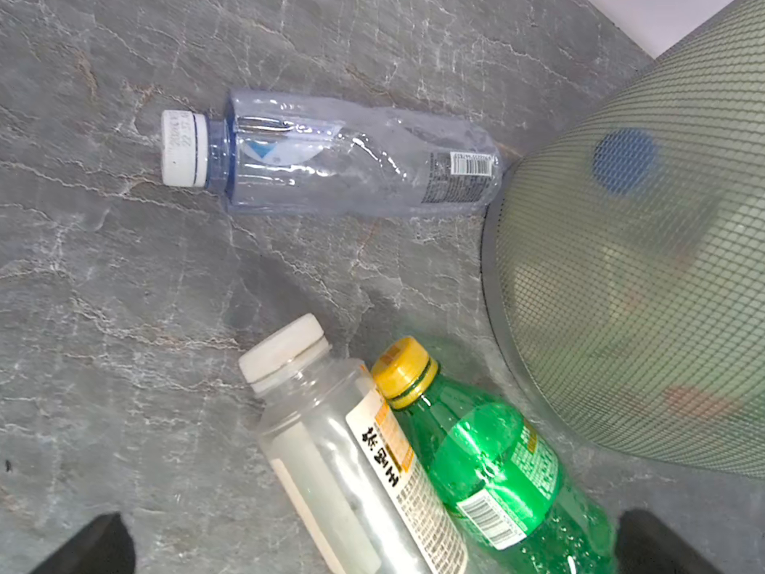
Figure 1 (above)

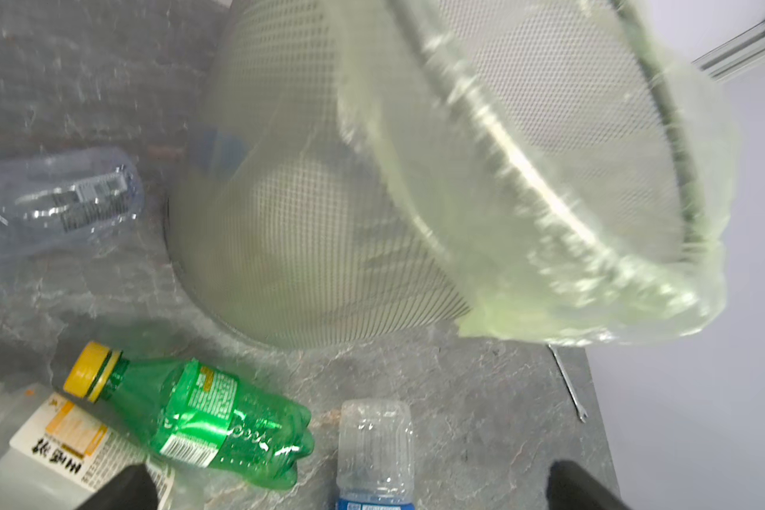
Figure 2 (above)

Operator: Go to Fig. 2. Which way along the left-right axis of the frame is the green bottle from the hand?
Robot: left
